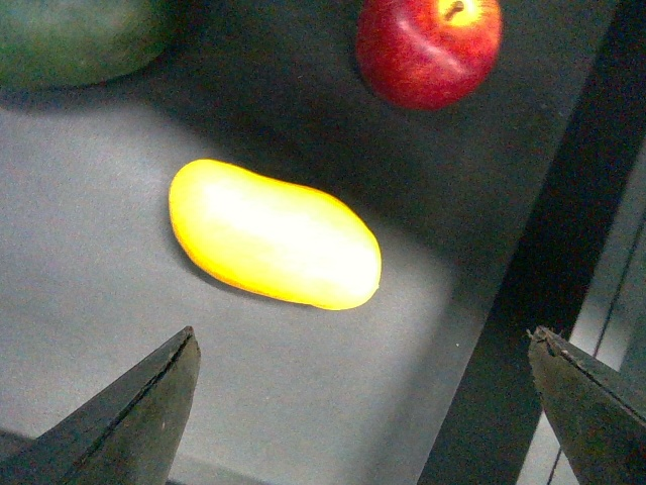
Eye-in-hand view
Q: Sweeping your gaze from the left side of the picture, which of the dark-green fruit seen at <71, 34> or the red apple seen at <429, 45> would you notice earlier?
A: the dark-green fruit
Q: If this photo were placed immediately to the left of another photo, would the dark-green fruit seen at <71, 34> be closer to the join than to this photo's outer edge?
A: no
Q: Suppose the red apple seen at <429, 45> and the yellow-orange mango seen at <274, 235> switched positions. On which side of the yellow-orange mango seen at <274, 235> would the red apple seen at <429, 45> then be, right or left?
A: left
